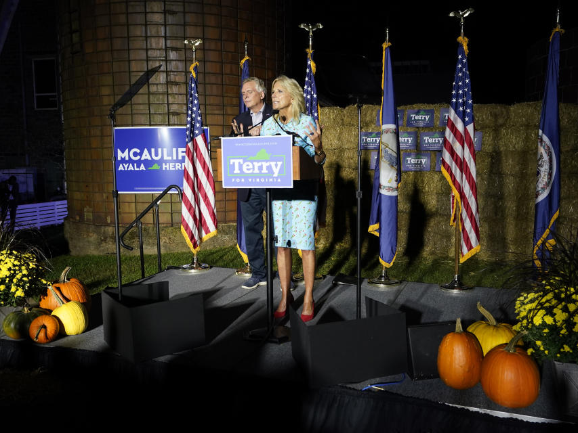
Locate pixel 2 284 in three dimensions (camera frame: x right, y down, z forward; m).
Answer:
(-2.02, 0.48, 3.57)

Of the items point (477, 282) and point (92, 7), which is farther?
point (92, 7)

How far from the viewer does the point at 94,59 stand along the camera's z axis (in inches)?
317

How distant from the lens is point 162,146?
25.6 feet

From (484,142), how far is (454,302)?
11.0 feet

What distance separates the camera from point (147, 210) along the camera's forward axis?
13.8 ft

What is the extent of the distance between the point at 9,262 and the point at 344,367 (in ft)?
8.20

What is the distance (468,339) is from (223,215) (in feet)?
19.3

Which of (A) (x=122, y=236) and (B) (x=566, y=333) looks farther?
(A) (x=122, y=236)

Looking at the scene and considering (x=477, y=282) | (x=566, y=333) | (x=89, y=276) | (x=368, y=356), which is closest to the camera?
(x=566, y=333)

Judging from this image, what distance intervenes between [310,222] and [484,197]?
166 inches

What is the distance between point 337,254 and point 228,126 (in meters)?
2.71

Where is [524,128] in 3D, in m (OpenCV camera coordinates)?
(3.09, -1.16, 6.76)

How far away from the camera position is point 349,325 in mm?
2812

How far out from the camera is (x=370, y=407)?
2591mm

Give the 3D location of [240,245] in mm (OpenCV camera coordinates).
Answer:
(-555, 328, 5809)

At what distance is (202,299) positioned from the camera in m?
3.34

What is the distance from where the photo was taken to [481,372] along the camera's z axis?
2.70m

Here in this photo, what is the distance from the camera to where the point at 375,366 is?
2.87m

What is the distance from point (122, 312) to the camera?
10.3ft

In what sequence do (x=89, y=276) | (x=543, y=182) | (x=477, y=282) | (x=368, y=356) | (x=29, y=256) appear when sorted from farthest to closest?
(x=89, y=276)
(x=477, y=282)
(x=543, y=182)
(x=29, y=256)
(x=368, y=356)

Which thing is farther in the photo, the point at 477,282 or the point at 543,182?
the point at 477,282

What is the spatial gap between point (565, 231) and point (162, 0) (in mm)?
6607
